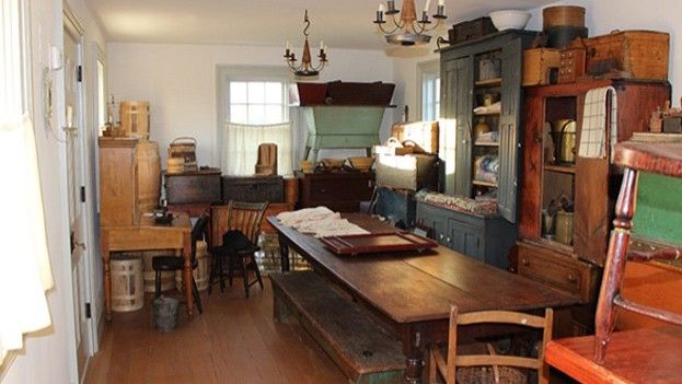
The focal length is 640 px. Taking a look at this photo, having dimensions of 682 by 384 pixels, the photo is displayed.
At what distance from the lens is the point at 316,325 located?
3.94 metres

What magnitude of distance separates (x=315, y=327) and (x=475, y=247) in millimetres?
1665

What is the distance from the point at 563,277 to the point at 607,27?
1.74 metres

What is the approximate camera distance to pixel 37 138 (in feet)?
8.75

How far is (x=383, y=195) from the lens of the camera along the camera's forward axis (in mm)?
6883

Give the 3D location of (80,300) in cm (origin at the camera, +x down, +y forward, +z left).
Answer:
(72, 427, 173)

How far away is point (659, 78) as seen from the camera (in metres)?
3.86

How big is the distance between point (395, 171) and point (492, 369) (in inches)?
136

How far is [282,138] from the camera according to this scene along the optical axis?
7.99 metres

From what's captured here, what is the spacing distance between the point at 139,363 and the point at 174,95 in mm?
3984

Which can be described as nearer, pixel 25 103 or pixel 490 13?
pixel 25 103

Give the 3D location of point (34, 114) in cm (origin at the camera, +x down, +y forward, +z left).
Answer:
(-31, 259, 123)

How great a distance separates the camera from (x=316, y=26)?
6258 mm

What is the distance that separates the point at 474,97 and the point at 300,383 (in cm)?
280

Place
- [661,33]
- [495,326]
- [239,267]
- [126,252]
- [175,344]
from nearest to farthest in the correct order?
[495,326] < [661,33] < [175,344] < [126,252] < [239,267]

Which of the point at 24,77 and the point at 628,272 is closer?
the point at 24,77

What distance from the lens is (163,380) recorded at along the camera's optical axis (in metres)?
4.09

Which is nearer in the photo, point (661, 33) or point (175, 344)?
point (661, 33)

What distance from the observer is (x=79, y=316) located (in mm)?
4152

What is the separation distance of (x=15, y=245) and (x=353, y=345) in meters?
2.34

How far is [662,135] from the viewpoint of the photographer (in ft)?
11.2

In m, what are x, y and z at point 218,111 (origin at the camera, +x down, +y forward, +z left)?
(-0.97, 7.72, 1.47)

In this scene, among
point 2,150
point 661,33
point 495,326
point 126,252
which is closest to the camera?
point 2,150
